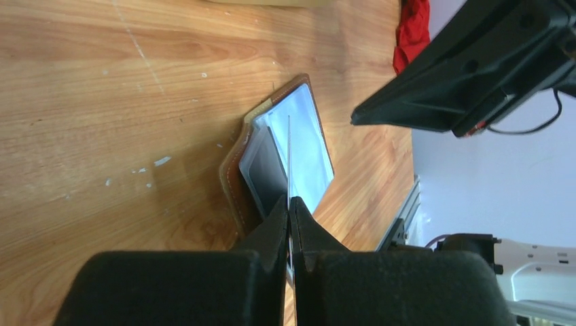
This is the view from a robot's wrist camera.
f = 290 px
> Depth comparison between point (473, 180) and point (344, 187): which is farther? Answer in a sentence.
Point (473, 180) is more distant.
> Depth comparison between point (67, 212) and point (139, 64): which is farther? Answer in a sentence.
Point (139, 64) is more distant.
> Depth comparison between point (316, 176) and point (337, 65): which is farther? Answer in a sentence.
Point (337, 65) is more distant.
